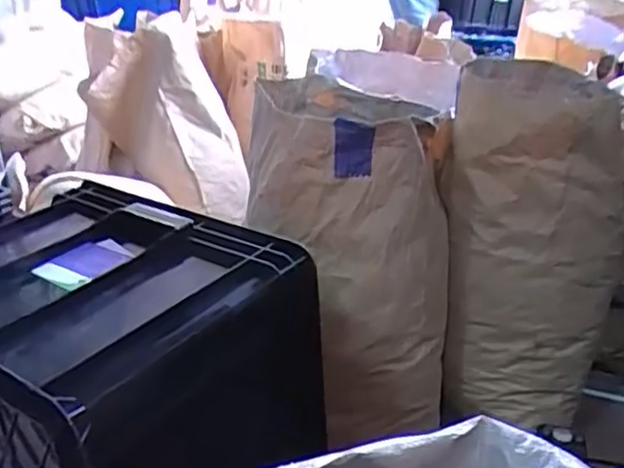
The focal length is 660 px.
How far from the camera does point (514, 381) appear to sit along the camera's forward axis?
1.112 meters

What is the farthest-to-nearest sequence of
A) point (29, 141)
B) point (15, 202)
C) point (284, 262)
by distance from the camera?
point (29, 141) > point (15, 202) > point (284, 262)

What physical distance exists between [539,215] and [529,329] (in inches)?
7.97

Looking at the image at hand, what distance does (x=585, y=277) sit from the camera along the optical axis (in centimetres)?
103.8

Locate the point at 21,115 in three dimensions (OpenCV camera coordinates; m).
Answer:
(-1.028, -0.420, 2.369)

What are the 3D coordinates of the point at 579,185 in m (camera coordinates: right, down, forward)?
(0.393, -0.071, 0.959)

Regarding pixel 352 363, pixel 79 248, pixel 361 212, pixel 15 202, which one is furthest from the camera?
pixel 15 202

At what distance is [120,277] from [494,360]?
67.5cm

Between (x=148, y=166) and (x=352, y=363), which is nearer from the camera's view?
(x=352, y=363)

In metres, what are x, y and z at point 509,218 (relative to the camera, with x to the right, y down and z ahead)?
(0.315, -0.025, 1.042)

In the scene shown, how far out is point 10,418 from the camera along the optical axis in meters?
0.535

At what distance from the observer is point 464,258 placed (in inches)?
41.59

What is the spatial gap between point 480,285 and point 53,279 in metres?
0.668

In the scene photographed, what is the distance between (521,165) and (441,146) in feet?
0.498

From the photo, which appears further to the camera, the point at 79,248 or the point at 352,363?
the point at 352,363

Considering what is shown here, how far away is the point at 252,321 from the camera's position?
2.127ft

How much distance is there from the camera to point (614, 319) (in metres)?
1.287

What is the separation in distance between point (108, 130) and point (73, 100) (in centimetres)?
50.2

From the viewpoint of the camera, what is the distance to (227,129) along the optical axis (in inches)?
80.96

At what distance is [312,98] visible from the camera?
1.160 meters

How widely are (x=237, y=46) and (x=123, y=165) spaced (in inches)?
23.66

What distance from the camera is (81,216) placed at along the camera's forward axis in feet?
2.803

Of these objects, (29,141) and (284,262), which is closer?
(284,262)
